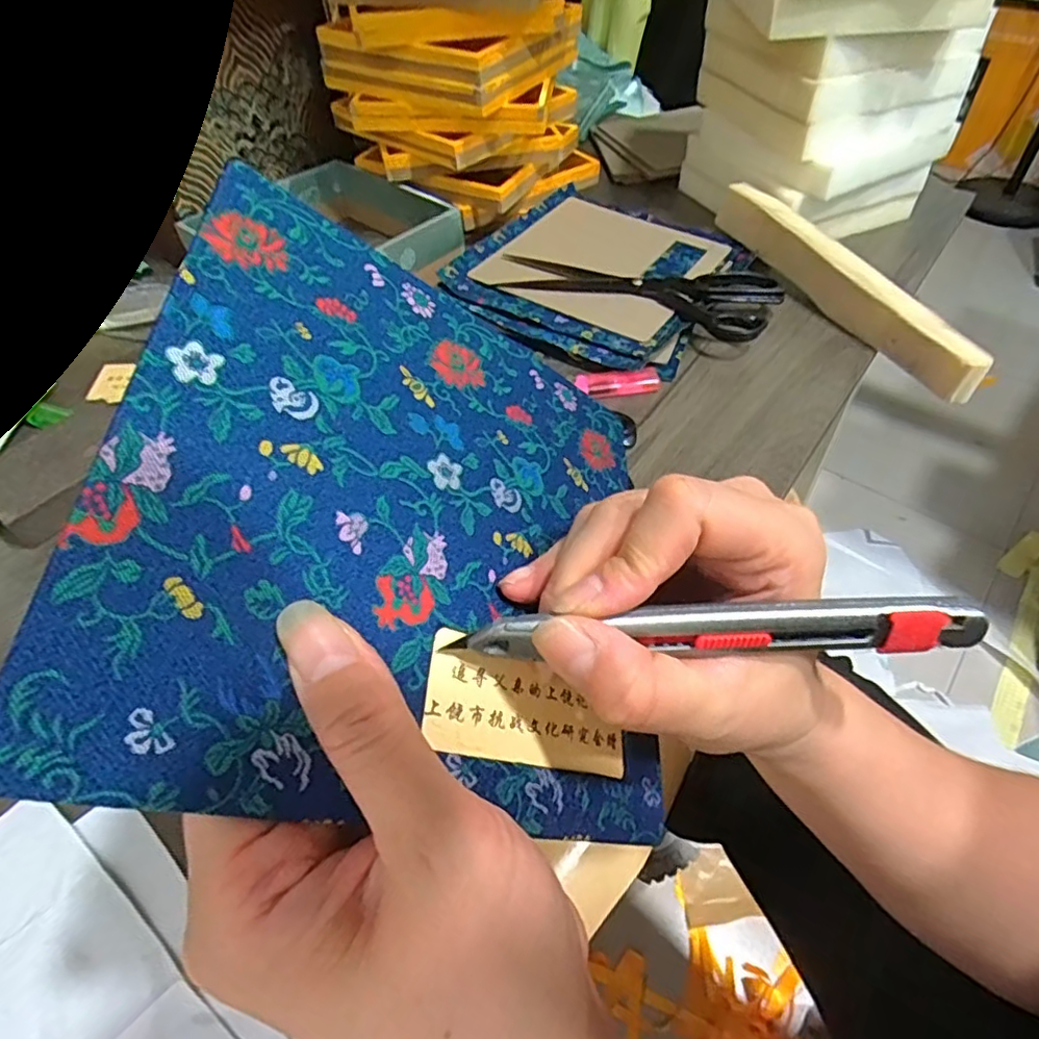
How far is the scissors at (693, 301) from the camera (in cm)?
55.3
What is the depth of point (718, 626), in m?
0.171
